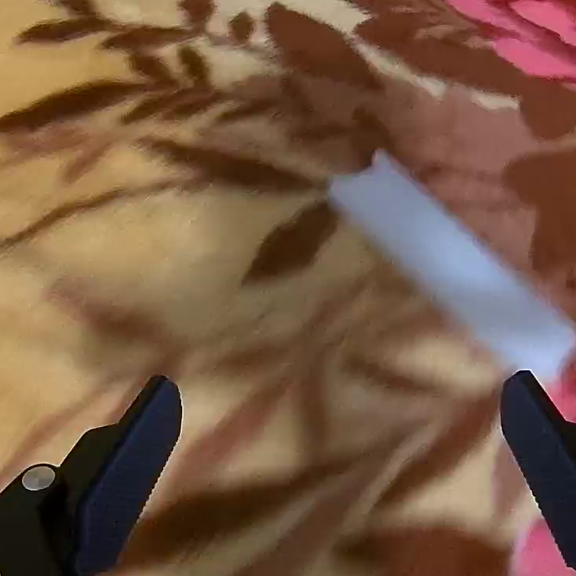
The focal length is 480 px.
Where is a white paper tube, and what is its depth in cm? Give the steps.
Position in the image: (450, 263)
Edges: (430, 296), (479, 241)
Size in pixels = sqrt((479 - 430)^2 + (296 - 241)^2) = 74 px
Actual size: about 2.8 cm
Depth = focal length * actual size / size in pixels = 480 * 2.8 / 74 = 18.2 cm
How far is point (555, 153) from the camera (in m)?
0.258
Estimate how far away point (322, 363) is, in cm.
17.0
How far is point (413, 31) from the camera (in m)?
0.269
